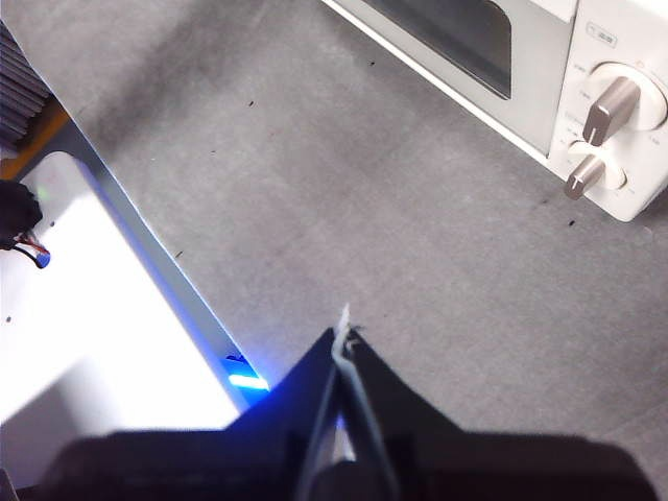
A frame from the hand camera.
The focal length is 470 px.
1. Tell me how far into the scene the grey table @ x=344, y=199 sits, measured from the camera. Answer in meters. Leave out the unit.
0.399
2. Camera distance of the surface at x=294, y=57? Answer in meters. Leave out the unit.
0.447
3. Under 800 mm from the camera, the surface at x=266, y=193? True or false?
True.
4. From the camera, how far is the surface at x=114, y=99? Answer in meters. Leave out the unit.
0.506
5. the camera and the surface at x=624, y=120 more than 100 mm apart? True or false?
True.
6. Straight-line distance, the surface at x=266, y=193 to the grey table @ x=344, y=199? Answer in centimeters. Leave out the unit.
7.5
